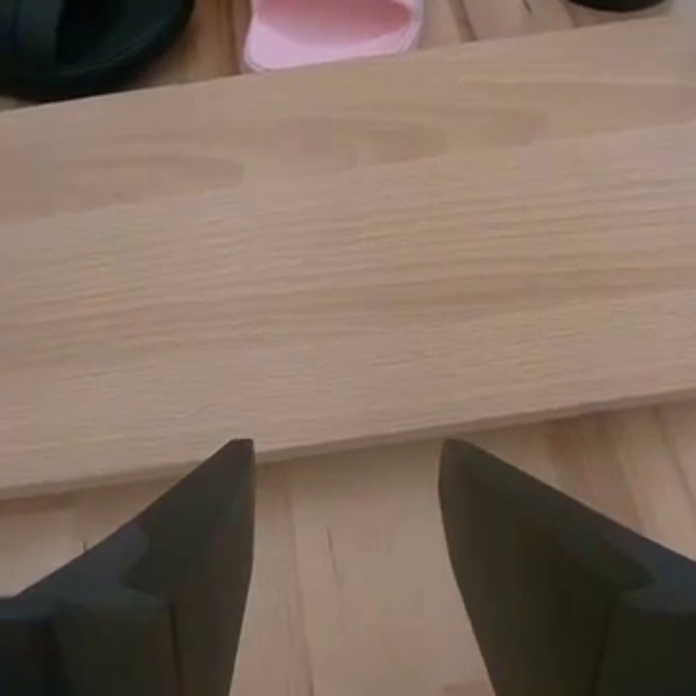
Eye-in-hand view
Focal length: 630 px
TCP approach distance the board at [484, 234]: 16.6 centimeters.
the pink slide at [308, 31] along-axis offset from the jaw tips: 30.3 centimeters.
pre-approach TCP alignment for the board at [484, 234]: 6.6 centimeters to the right, 1.1 centimeters up.
